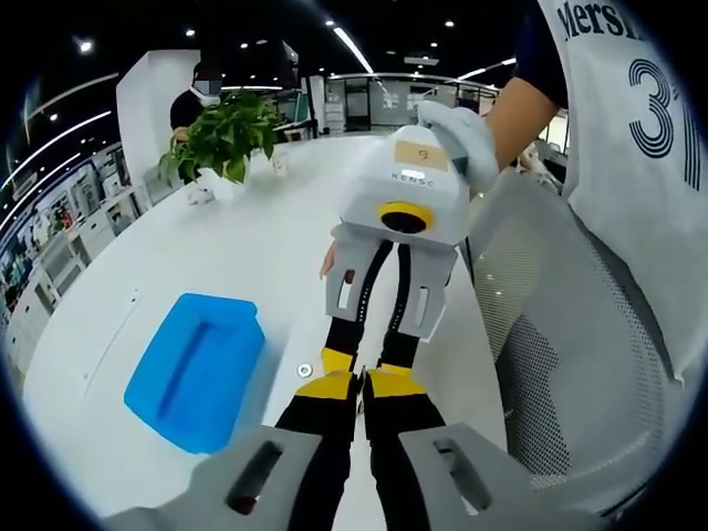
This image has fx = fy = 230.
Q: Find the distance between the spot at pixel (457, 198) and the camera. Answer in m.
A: around 0.093 meters
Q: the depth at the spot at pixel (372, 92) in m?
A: around 5.173 meters
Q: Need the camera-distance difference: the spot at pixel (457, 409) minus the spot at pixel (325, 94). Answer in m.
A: around -5.166 meters
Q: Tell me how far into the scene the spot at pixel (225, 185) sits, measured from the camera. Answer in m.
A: around 0.605 meters
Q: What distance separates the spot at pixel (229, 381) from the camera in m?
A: around 0.170 meters
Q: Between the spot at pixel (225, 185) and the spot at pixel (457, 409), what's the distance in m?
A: around 0.766 meters
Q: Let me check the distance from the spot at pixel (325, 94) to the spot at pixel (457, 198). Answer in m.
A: around 7.262 meters
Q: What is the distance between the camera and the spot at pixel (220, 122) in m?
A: around 0.464 meters
